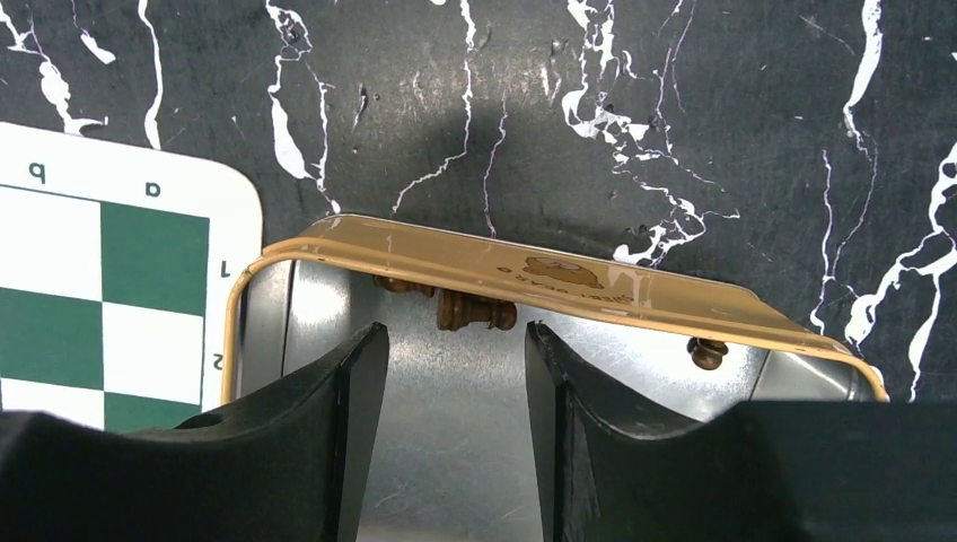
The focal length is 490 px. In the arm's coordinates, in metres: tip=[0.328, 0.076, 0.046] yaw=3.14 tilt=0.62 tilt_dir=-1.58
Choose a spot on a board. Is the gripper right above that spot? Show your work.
Board: at (131, 220)
Spot straight below the gripper: (454, 317)
Offset right in the picture ≈ -0.112 m
Offset up in the picture ≈ 0.031 m
Picture right, in the arm's axes = (cos(yaw), sin(yaw)) = (cos(3.14), sin(3.14)) = (-1.000, 0.002)
Picture up, in the arm's axes = (-sin(yaw), cos(yaw)) = (-0.002, -1.000)
Move = offset right * picture right + offset up * picture up = -0.112 * (-1.000, 0.002) + 0.031 * (-0.002, -1.000) = (0.112, -0.031) m
Target = tip + move = (0.328, 0.076) + (0.112, -0.031) = (0.440, 0.045) m
Distance to move = sqrt(0.112^2 + (-0.031)^2) = 0.116 m
Lined up (within 0.02 m)? 0.116 >= 0.02, so no
